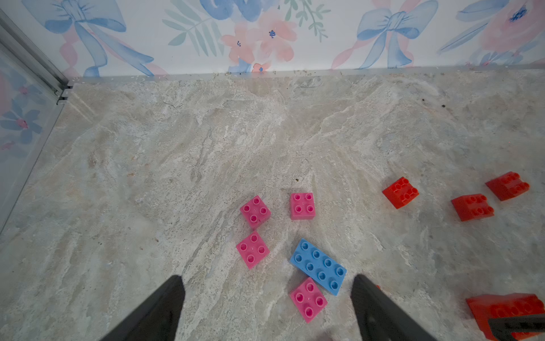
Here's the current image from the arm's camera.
gap fingertips the blue brick at pixel (319, 266)	16 cm
